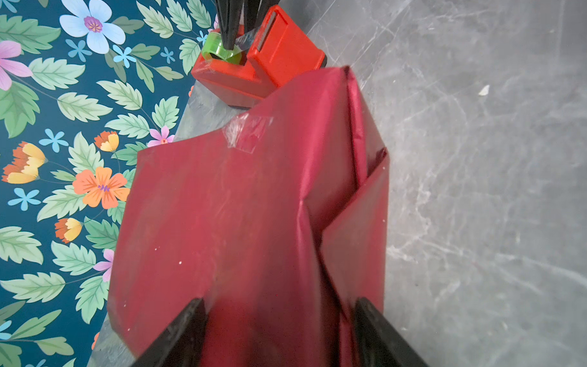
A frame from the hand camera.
What depth would a depth sensor at the camera report for pixel (105, 292)?
A: 0.57 m
B: 0.39 m
=> B
How far is pixel (445, 78) from me, looking through this camera?
A: 0.14 m
B: 0.07 m
=> A
Give me the depth of pixel (80, 135).
A: 0.77 m
B: 0.36 m
C: 0.17 m
D: 0.08 m
=> B
From the camera, how far is pixel (360, 190)?
A: 0.20 m
B: 0.09 m
=> B
Estimate depth: pixel (212, 294).
A: 0.09 m
B: 0.06 m
C: 0.14 m
D: 0.04 m
=> A
